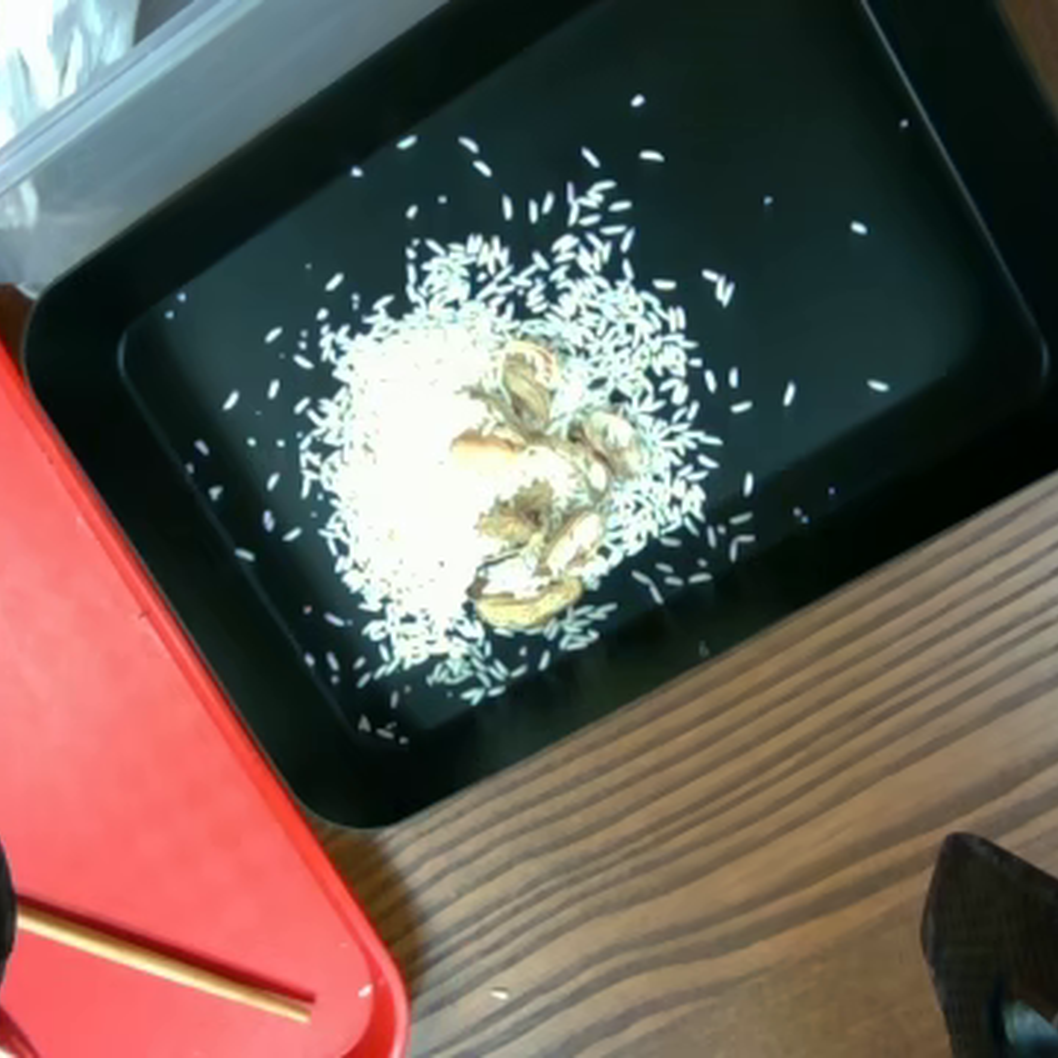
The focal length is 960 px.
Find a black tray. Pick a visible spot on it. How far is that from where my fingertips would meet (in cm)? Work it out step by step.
Where the fingertips would meet: at (465, 877), depth ≈ 9.5 cm
Black tray: at (839, 116), depth ≈ 27.0 cm
Ahead = object depth - fingertip depth = 27.0 - 9.5 = 17.5 cm
Right of the fingertips ≈ 10.6 cm
Down from the fingertips ≈ -15.2 cm
Total distance = √(ahead² + right² + down²) = √(17.5² + 10.6² + (-15.2)²) = 25.5 cm
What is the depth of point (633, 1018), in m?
0.331
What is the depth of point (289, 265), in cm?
29.6
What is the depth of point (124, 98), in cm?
19.9
